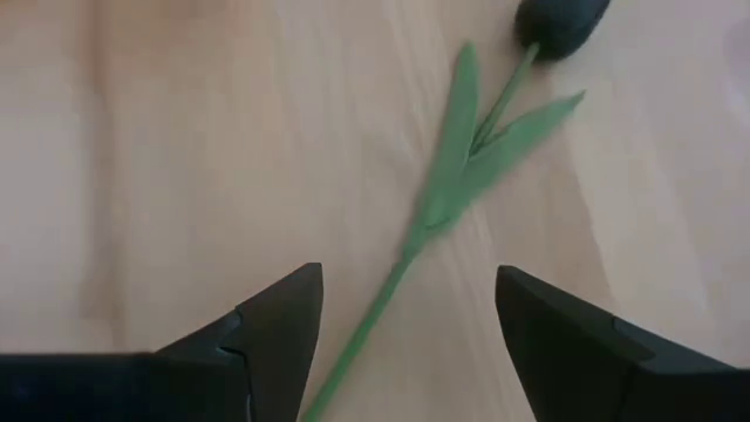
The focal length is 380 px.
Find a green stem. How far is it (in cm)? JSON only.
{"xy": [511, 87], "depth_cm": 16.9}
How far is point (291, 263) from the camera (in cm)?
14.1
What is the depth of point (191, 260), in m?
0.136
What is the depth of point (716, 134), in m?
0.185
